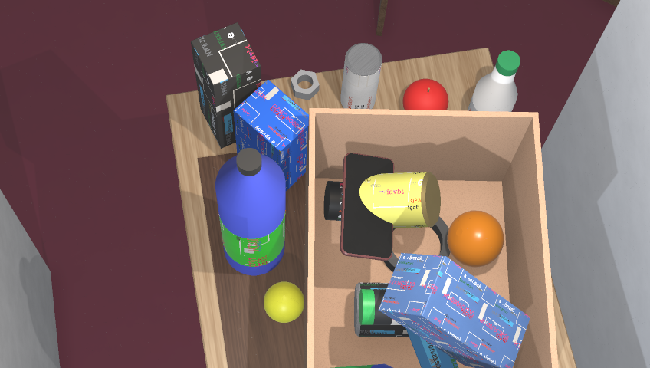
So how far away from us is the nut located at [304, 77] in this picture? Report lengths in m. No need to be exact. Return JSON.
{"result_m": 1.7}
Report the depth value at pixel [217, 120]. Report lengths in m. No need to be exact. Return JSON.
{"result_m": 1.6}
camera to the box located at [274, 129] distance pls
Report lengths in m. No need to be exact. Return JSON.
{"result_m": 1.5}
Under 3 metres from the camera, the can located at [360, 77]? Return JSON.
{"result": true}
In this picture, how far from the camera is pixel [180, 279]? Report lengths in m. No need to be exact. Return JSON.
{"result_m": 2.3}
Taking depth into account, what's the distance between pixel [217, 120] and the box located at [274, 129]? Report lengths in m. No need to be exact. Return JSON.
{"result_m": 0.1}
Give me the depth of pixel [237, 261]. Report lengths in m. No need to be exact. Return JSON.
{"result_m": 1.5}
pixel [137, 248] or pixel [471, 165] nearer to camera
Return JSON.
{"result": "pixel [471, 165]"}
